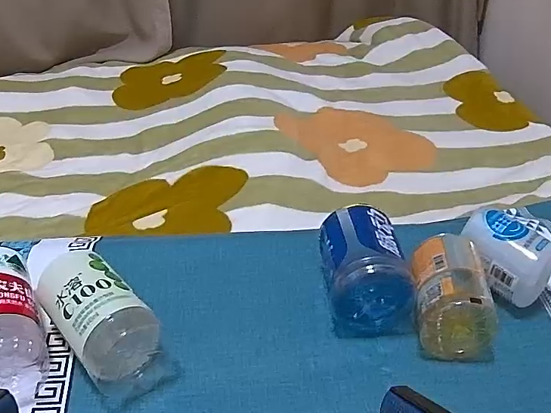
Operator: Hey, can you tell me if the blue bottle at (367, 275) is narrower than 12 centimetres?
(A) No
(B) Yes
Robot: B
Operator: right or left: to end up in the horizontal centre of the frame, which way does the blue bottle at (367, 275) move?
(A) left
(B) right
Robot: A
